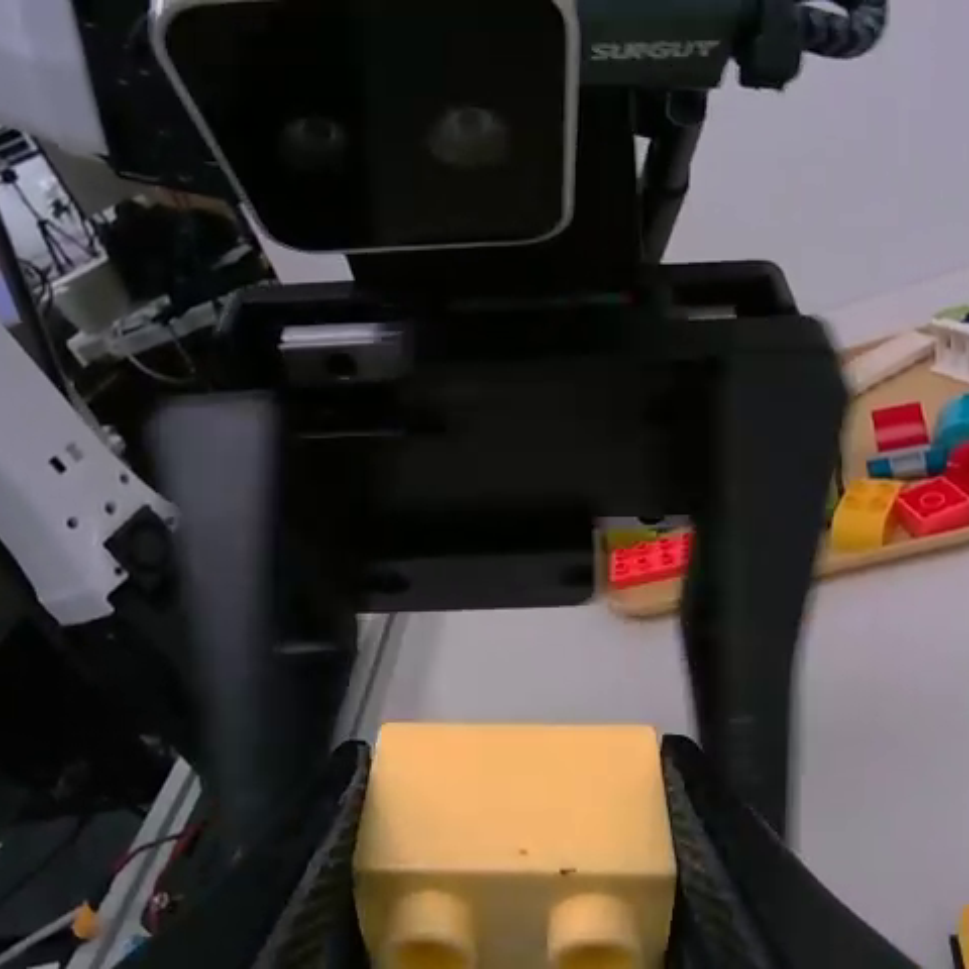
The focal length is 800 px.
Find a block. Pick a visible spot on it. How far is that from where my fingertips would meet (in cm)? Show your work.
Where the fingertips would meet: pixel (519, 784), depth ≈ 9.5 cm
Block: pixel (515, 818), depth ≈ 7.8 cm
Ahead = object depth − fingertip depth = 7.8 − 9.5 = -1.7 cm
Right of the fingertips ≈ 0.0 cm
Down from the fingertips ≈ -0.3 cm
Distance = √(ahead² + right² + down²) = √((-1.7)² + 0.0² + (-0.3)²) = 1.7 cm
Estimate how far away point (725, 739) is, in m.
0.107
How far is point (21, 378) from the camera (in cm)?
34.6
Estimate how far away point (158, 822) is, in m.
0.485
